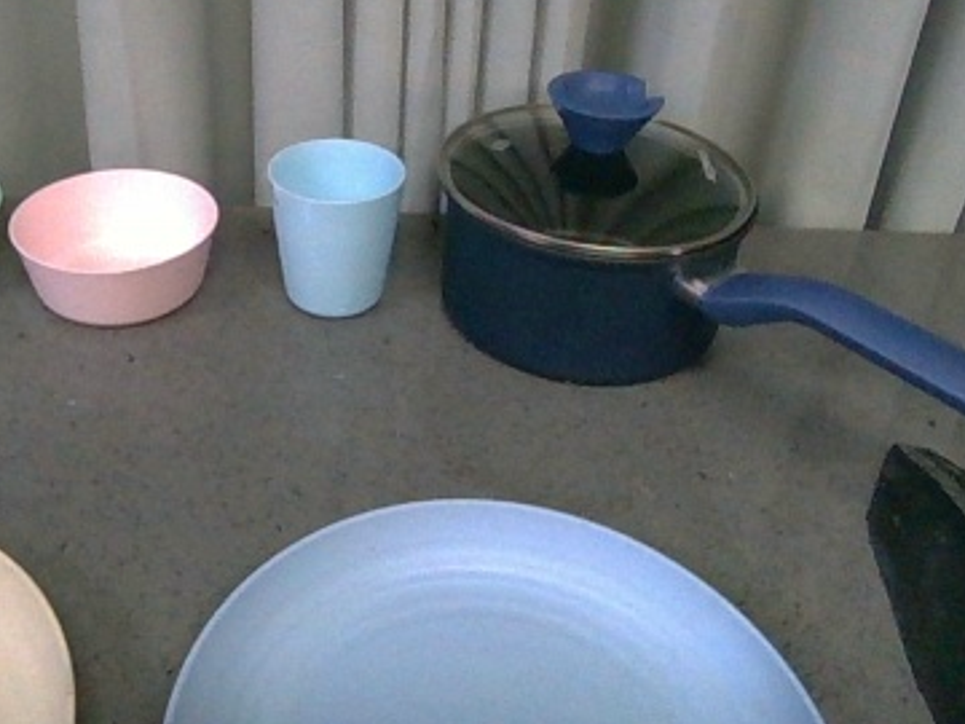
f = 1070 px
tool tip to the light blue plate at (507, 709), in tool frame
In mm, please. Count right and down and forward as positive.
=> (55, 271, 171)
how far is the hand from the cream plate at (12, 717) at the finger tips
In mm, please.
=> 316
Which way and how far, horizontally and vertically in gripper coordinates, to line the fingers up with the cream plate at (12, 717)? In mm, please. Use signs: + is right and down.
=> (-117, 251)
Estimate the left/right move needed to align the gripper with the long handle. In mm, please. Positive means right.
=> 221
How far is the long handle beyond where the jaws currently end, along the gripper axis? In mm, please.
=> 283
